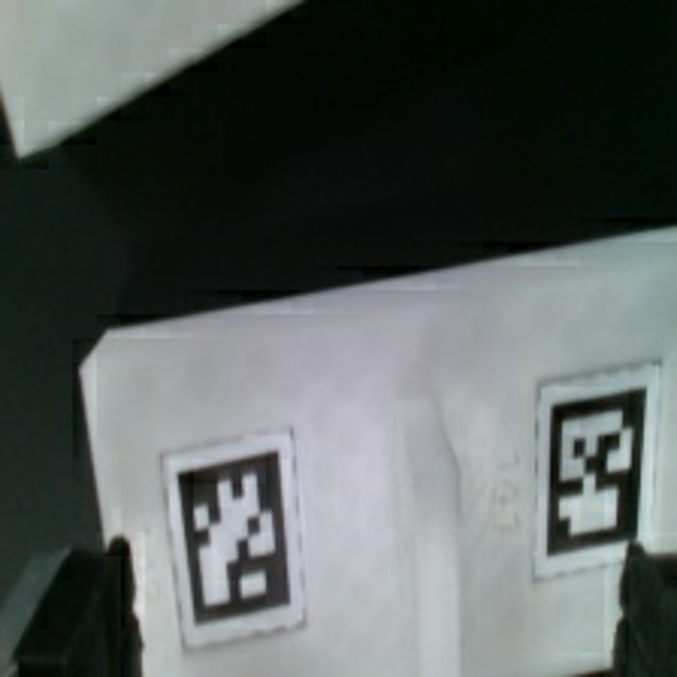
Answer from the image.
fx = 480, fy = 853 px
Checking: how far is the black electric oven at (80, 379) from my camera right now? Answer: I can't spot any black electric oven.
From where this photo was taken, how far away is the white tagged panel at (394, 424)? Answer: ~94 millimetres
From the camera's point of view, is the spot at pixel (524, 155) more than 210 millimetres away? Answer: no
